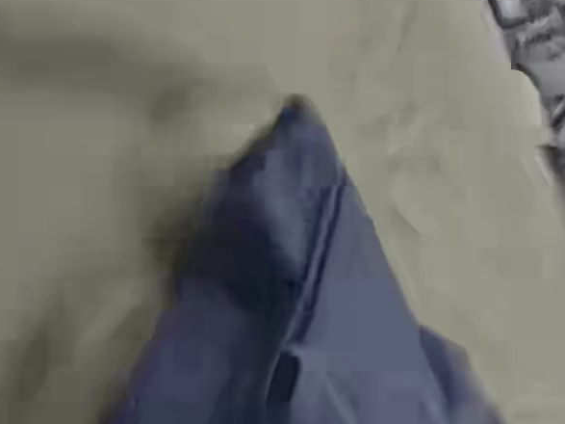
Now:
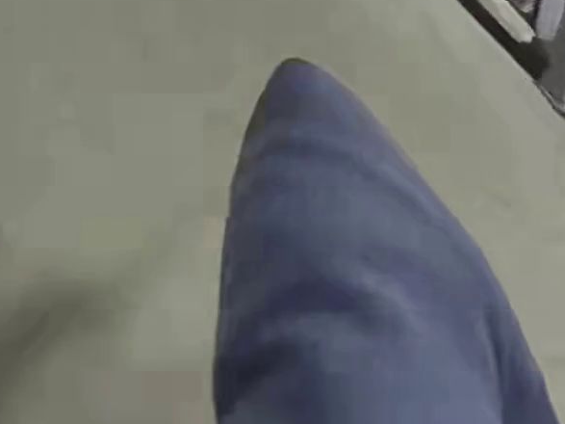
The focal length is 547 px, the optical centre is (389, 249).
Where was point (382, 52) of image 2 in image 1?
[481, 107]
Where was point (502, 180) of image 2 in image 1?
[532, 253]
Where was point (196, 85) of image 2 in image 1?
[393, 73]
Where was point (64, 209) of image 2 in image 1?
[323, 124]
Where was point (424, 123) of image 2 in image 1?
[498, 181]
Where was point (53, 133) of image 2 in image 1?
[320, 58]
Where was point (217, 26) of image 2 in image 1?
[403, 31]
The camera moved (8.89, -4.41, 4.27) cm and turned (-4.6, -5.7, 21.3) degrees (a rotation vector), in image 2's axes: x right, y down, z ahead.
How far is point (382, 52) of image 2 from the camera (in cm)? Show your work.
Match in image 1: (481, 107)
Lens distortion: too large to triangulate
Estimated depth ≈ 50.0 cm
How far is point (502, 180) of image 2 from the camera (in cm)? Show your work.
Match in image 1: (532, 253)
Lens distortion: small
Without the rotation = (532, 253) rotated by (4.6, 5.7, -21.3) degrees = (575, 145)
Shift in x = 575 − 502 = 73 px
Pixels from centre = 575 − 389 = 186 px
Depth = (focal length × move right − pixels from centre × move ahead) ÷ shift = (547 × 8.89 − 186 × 4.27) ÷ 73 = (4862.83 − 794.22) ÷ 73 = 4068.61 ÷ 73 = 55.7 cm
